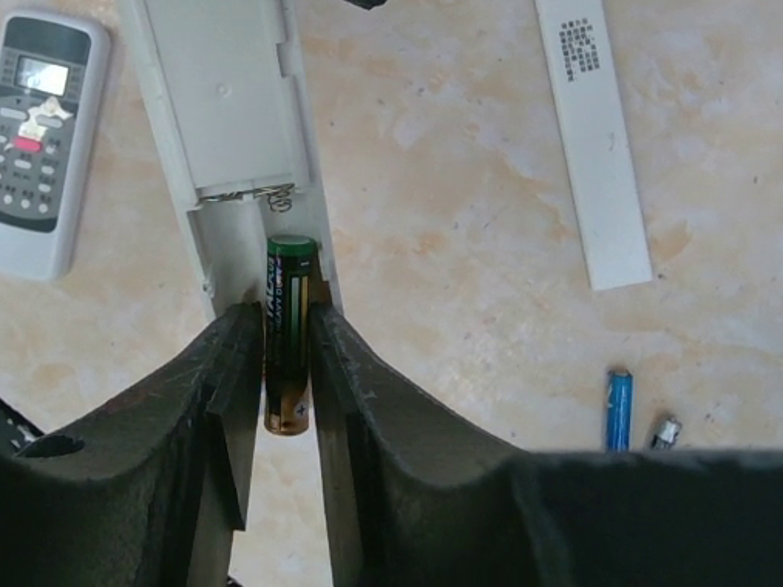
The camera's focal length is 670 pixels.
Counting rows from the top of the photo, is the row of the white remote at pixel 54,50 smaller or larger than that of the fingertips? The row number is smaller for the white remote at pixel 54,50.
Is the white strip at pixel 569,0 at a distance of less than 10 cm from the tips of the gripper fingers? no
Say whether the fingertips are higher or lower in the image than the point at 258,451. In the image, the fingertips appear higher than the point at 258,451.
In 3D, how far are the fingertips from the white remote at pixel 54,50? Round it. I'd put it at 23 cm.
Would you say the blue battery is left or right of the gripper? For the blue battery, it's right.
